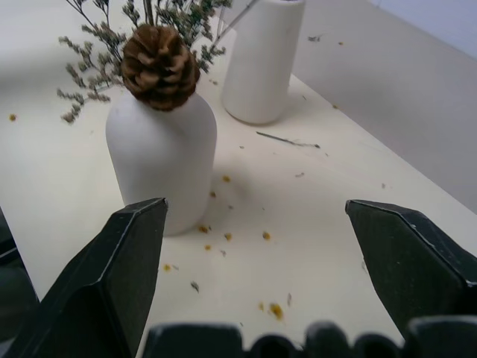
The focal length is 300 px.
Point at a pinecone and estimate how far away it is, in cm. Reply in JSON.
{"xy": [159, 68], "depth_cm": 13.0}
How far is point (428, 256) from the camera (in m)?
0.065
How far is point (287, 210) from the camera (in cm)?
29.2
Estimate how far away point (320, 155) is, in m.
0.348
